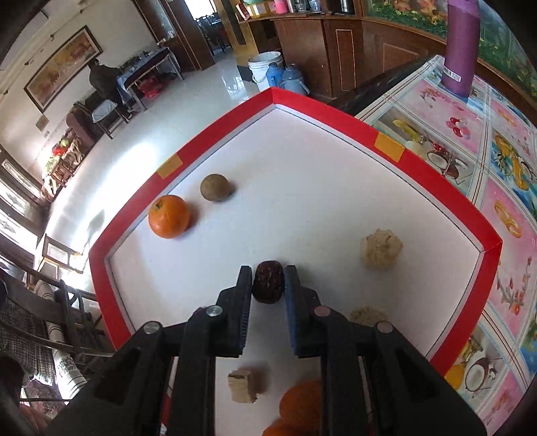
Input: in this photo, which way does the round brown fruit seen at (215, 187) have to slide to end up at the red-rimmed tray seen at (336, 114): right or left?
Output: Right
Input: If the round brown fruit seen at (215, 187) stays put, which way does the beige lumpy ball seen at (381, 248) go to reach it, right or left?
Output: Left
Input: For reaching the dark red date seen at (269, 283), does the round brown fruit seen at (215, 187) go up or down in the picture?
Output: Down
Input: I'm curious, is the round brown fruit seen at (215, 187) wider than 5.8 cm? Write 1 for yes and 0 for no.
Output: 0
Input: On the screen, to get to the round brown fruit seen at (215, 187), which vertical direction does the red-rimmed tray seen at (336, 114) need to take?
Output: Down
